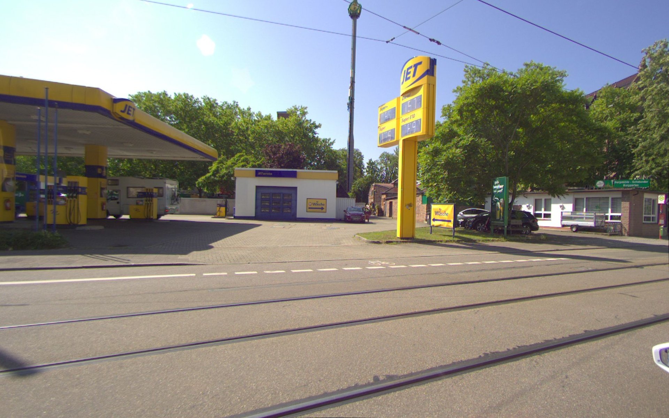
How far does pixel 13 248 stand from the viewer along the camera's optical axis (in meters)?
9.76

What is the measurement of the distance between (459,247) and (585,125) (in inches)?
487

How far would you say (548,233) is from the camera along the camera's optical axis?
23.0 m

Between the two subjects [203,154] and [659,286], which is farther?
[203,154]

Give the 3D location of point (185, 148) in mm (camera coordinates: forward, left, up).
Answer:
(24474, 10819, 4285)

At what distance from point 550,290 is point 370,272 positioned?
12.1 feet

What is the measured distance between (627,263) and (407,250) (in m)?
6.87

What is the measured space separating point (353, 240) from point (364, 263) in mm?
5688

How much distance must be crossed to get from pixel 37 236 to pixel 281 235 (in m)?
8.99

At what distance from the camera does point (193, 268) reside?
8.32m

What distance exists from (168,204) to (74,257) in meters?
17.0

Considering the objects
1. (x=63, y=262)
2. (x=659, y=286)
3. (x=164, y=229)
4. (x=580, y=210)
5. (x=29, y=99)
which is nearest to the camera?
(x=659, y=286)

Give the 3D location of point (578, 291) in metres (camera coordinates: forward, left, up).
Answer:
(6.77, -4.77, -1.52)

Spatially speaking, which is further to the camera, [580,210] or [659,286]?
[580,210]

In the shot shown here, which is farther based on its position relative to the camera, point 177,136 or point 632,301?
point 177,136

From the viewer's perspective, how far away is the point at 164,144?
73.4ft

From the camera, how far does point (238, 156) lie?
4473cm

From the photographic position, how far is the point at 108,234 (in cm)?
1379

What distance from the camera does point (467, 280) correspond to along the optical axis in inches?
294

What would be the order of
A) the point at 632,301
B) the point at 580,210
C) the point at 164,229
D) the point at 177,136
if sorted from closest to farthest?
the point at 632,301
the point at 164,229
the point at 177,136
the point at 580,210

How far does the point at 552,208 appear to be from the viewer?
30604 millimetres

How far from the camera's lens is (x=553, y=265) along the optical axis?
32.6ft

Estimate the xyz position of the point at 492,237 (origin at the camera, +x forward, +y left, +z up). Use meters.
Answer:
(17.97, -8.15, -1.32)
